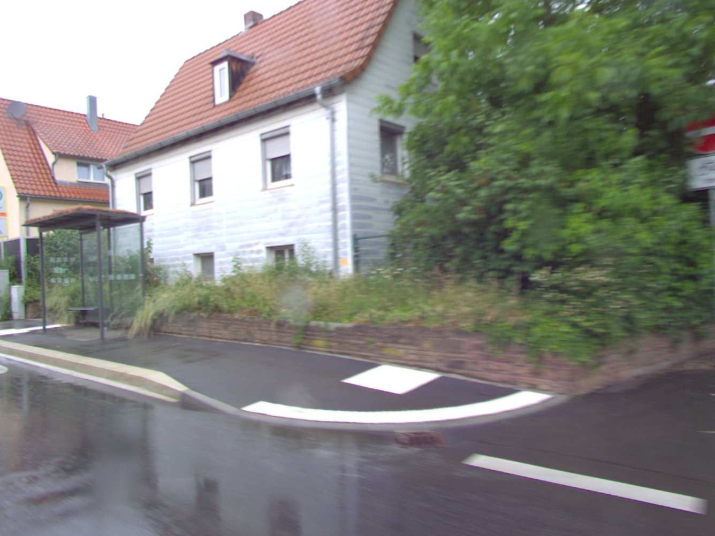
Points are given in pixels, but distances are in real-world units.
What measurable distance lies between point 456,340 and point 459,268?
4.99ft

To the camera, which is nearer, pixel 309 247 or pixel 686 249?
pixel 686 249

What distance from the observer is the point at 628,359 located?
21.4 feet

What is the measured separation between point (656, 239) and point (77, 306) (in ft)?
42.1

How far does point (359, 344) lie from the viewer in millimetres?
7772

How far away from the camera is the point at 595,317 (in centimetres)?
603

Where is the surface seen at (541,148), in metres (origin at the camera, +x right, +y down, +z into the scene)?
(2.24, -1.41, 6.53)

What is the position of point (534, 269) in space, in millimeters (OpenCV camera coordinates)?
(2208, 18, 6706)

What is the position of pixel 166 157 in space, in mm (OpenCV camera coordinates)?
(-5303, -2980, 14734)

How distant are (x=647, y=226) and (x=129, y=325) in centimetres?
1057

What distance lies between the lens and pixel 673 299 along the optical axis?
7.18 meters

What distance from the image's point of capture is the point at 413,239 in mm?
9311

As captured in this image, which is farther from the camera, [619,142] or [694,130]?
[694,130]

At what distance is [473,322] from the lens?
6.85 metres

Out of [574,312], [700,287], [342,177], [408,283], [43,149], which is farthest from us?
[43,149]

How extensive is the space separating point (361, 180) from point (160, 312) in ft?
16.2

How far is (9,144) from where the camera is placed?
23511mm

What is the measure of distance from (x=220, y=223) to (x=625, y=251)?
9.56m

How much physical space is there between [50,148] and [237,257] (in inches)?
656

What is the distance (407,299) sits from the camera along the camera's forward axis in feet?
26.7

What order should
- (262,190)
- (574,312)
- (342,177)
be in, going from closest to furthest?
(574,312), (342,177), (262,190)

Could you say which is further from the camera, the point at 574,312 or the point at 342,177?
the point at 342,177

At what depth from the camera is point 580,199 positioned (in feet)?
21.3
